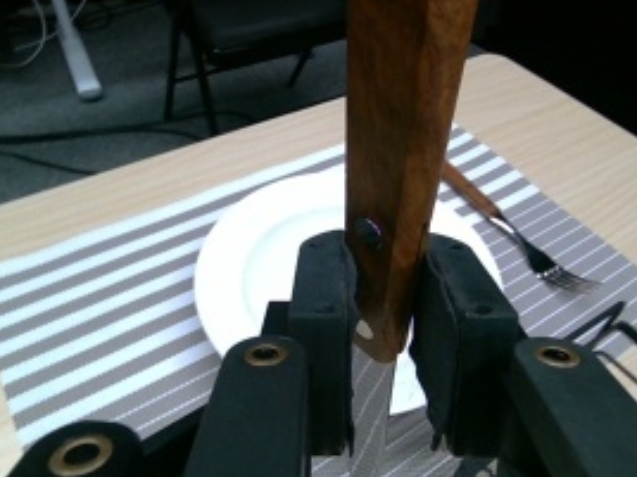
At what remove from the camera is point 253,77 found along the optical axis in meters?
1.775

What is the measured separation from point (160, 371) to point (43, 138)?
144.2cm

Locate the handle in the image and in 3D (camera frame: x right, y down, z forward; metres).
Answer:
[407, 145], at (0.013, -0.013, 0.074)

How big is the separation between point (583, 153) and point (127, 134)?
4.462 feet

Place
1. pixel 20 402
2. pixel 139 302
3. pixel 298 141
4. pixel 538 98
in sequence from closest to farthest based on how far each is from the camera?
pixel 20 402, pixel 139 302, pixel 298 141, pixel 538 98

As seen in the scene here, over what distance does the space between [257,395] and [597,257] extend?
428mm

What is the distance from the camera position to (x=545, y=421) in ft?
0.198

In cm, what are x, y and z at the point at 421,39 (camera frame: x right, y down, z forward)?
(1.3, -2.4, 6.3)

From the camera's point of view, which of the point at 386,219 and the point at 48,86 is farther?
the point at 48,86

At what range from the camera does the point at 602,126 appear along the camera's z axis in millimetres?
549

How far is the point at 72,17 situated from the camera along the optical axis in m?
1.937

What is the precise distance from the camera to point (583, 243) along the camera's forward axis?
428 mm

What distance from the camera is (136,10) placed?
2132 mm

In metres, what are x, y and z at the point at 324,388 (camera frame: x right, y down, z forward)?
(0.001, 0.023, 0.078)

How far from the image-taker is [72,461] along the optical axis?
5.9cm

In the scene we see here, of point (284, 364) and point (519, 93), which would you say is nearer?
point (284, 364)

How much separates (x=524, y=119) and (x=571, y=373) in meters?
0.543

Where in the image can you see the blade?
(369,435)

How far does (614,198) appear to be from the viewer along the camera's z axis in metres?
0.471
